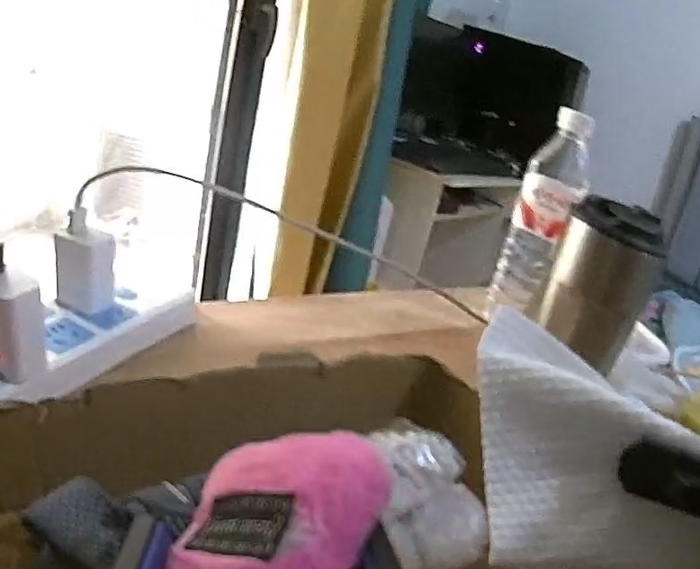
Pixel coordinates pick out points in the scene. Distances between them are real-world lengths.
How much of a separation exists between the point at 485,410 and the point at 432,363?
0.429ft

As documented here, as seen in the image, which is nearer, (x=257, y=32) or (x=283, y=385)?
(x=283, y=385)

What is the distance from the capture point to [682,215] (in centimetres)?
185.2

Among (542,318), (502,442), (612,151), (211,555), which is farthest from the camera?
(612,151)

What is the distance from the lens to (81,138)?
1606mm

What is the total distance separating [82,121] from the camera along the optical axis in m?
1.562

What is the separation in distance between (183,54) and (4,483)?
155.3cm

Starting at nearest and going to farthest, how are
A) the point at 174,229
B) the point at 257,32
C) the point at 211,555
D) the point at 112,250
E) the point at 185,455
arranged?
1. the point at 211,555
2. the point at 185,455
3. the point at 112,250
4. the point at 257,32
5. the point at 174,229

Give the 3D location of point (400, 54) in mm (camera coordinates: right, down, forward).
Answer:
(118, -477, 1072)

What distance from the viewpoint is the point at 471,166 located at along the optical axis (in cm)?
144.7

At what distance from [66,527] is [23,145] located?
5.897 ft

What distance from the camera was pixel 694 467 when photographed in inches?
5.81

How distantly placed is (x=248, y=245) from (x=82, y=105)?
2.478 ft

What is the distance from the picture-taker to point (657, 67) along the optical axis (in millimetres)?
1764

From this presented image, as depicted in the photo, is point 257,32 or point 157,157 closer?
point 257,32

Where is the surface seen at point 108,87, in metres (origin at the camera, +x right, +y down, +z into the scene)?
(-0.700, -0.636, 1.510)

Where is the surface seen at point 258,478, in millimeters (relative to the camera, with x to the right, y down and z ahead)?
(-19, 40, 109)

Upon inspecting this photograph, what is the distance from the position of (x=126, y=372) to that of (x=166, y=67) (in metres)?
1.458

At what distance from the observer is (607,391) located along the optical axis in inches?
6.87

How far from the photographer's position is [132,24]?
1404mm

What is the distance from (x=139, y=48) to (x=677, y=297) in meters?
1.908

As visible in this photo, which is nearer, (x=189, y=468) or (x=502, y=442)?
(x=502, y=442)

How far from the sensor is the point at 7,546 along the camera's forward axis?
0.546 ft
